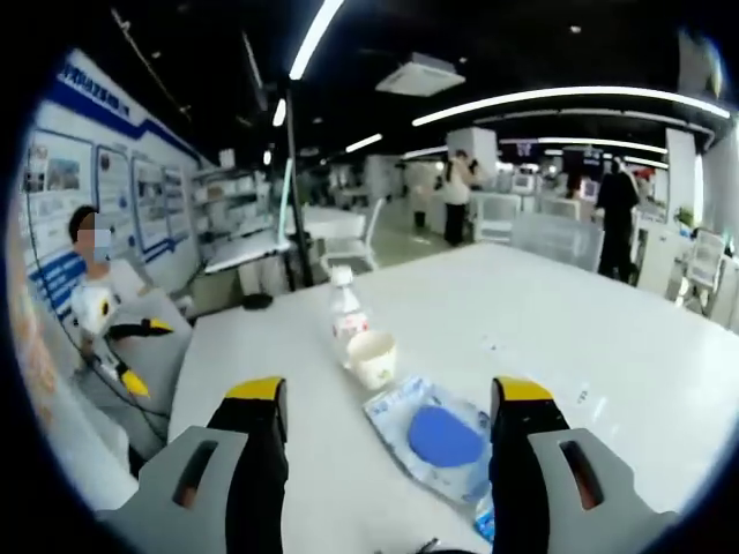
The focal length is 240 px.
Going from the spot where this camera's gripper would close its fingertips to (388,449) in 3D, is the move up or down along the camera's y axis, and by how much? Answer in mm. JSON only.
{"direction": "down", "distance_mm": 165}

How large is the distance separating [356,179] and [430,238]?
2289 millimetres

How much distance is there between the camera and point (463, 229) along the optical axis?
11.961 ft

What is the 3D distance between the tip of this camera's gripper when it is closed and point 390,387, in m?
0.252

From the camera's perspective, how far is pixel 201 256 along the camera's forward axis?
384.2 centimetres

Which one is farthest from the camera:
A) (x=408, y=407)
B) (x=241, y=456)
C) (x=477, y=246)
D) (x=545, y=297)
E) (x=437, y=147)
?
(x=437, y=147)

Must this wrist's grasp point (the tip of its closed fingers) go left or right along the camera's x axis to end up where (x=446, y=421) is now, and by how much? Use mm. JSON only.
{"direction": "right", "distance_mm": 69}

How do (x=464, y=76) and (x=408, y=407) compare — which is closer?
(x=408, y=407)

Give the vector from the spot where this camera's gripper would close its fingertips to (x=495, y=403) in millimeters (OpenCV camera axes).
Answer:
(39, 4, -38)

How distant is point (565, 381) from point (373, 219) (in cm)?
143.5

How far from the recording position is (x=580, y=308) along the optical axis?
1.522 feet

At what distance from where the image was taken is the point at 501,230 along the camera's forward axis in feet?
7.612

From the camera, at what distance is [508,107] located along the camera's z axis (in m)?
3.530

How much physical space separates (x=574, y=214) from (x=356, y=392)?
240.0 cm

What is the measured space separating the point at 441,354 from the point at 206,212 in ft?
16.929

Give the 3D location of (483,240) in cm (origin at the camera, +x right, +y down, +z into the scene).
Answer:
(107.8, -32.2, 248.9)

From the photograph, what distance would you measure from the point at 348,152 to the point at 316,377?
18.245 feet

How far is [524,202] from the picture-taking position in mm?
2797

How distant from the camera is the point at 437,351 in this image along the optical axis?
416mm

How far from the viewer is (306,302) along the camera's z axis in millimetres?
636

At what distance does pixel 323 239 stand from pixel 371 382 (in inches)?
73.08

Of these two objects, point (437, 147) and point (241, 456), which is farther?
point (437, 147)

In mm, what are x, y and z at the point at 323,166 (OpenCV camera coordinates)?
(-1321, -2299, 4983)

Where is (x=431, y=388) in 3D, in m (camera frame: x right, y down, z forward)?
(0.069, 0.170, 0.320)

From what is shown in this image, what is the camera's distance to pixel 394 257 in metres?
3.430

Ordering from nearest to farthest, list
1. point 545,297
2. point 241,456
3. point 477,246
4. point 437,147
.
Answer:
point 241,456, point 545,297, point 477,246, point 437,147

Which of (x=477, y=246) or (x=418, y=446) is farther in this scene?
(x=477, y=246)
